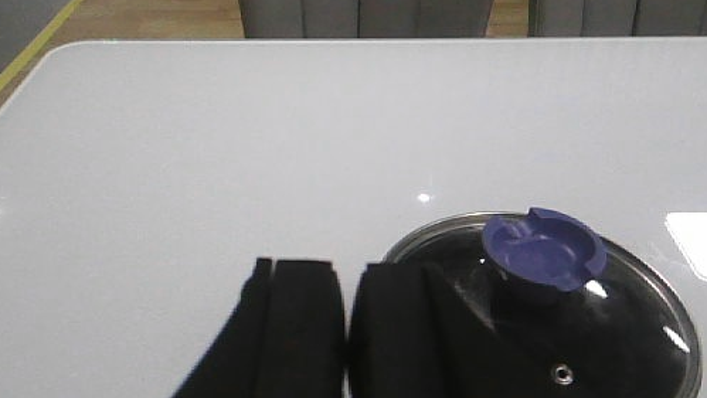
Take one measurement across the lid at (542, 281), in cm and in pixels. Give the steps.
Physical span ≈ 16.7 cm
Edge pixels: (454, 216), (695, 395)
Span in the image = √((695 - 454)² + (395 - 216)²) = 300 px
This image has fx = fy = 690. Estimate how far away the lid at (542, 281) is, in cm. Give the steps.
Distance = focal length × physical span / span in the image = 690 × 16.7 / 300 = 38.4 cm
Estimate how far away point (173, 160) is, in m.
0.658
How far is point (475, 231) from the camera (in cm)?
44.3
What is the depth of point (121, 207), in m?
0.597
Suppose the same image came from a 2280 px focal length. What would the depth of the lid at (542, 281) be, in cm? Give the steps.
Distance = focal length × physical span / span in the image = 2280 × 16.7 / 300 = 126.9 cm
